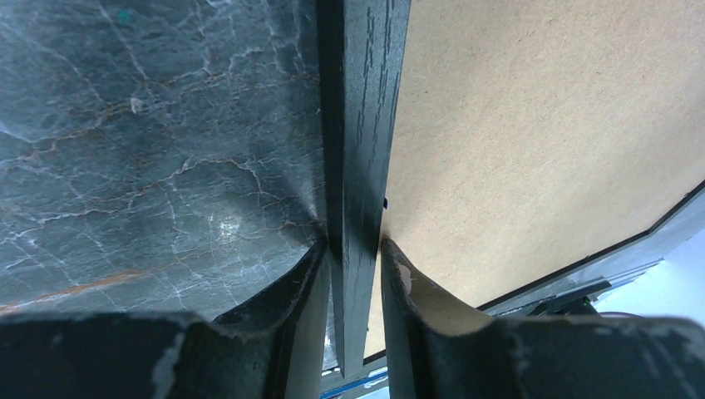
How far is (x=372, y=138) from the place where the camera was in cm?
10.2

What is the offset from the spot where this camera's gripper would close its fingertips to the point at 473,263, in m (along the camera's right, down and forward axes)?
(0.071, 0.019, 0.066)

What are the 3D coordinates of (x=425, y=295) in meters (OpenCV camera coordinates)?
(0.016, 0.023, 0.086)

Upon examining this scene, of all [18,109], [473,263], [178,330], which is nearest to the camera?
[178,330]

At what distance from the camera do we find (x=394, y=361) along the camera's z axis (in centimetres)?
9.3

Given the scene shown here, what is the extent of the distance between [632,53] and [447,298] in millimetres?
113

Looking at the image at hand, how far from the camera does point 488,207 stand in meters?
0.168

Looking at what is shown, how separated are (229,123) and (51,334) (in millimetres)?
66

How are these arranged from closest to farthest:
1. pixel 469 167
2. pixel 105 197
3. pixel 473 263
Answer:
pixel 105 197
pixel 469 167
pixel 473 263

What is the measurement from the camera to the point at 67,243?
9.6 centimetres

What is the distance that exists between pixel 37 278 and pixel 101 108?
0.061 metres

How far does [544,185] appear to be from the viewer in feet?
0.574

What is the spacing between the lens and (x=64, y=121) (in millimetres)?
74

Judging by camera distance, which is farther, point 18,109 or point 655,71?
point 655,71

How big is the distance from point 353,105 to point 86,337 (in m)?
0.073

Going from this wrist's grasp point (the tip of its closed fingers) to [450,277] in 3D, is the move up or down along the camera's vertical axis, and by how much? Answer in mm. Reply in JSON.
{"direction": "down", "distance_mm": 28}

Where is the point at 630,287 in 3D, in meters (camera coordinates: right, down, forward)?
(0.552, 0.176, 0.721)

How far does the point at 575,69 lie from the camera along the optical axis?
0.389 feet

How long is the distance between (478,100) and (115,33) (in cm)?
9.3

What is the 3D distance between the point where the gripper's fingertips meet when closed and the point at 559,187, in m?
0.114

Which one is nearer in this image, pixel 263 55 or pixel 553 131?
pixel 263 55

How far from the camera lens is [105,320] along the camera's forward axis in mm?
33

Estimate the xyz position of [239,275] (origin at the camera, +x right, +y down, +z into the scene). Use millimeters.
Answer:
(-46, 29, 141)

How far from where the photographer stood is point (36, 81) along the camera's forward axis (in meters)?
0.067

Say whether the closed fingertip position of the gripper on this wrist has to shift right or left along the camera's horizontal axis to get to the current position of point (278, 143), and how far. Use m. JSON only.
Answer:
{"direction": "left", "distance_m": 0.020}

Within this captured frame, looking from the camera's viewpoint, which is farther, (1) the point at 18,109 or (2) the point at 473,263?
(2) the point at 473,263
